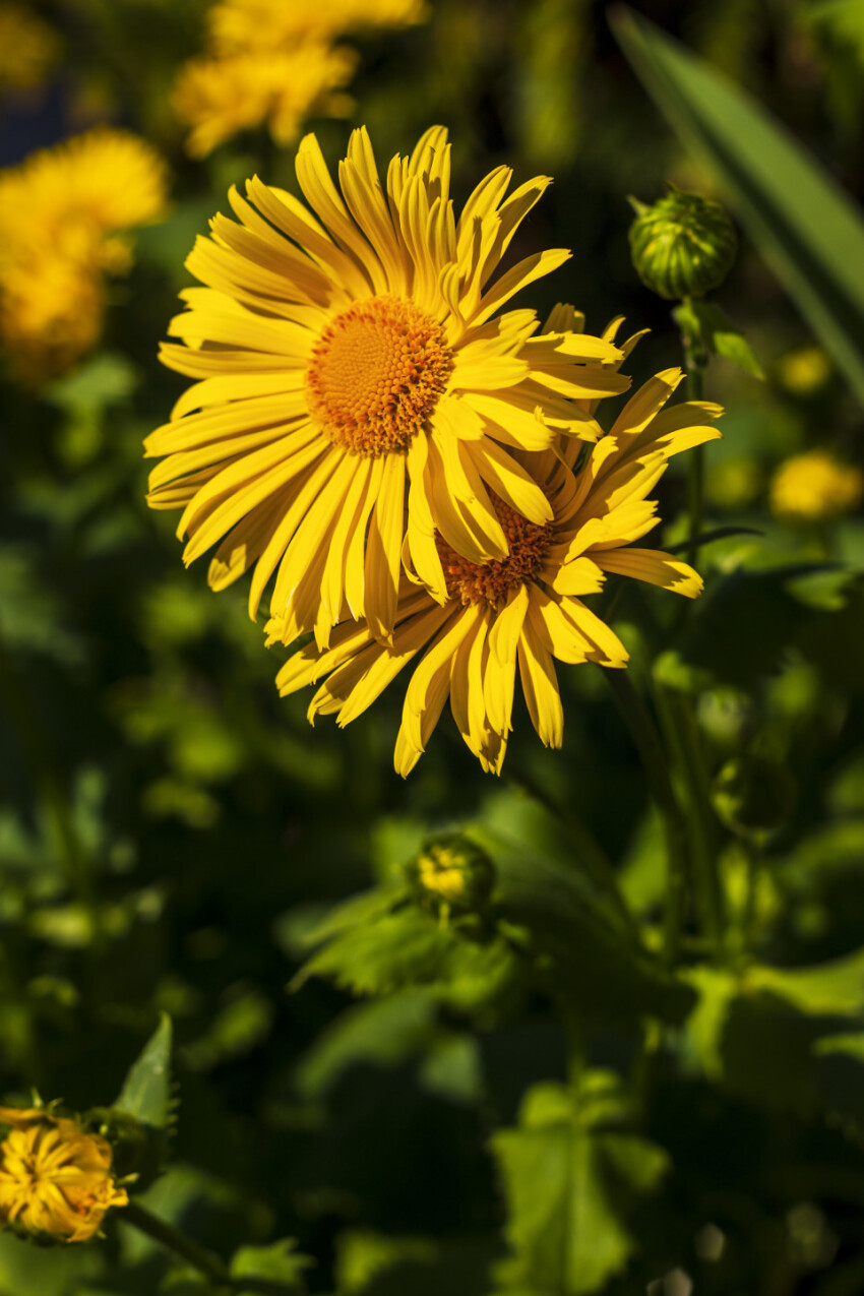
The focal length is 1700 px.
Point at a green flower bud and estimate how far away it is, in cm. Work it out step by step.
Pixel: (681, 244)
Edge pixels: (629, 199), (723, 279)
Size in the image = √((723 - 629)² + (279 - 199)²) = 123 px
Real size ≈ 1.5 cm
Depth = focal length × real size / size in the image = 1700 × 1.5 / 123 = 20.7 cm
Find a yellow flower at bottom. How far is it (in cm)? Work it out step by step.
Pixel: (519, 595)
Edge pixels: (341, 724), (718, 413)
Size in the image = √((718 - 341)² + (724 - 413)²) = 489 px
Real size ≈ 5.4 cm
Depth = focal length × real size / size in the image = 1700 × 5.4 / 489 = 18.8 cm
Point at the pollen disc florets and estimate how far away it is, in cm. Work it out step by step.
Pixel: (377, 375)
Edge pixels: (344, 448), (411, 303)
Size in the image = √((411 - 344)² + (448 - 303)²) = 160 px
Real size ≈ 1.9 cm
Depth = focal length × real size / size in the image = 1700 × 1.9 / 160 = 20.2 cm
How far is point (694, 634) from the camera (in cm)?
22.6
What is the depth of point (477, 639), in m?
0.190
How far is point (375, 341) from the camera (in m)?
0.201
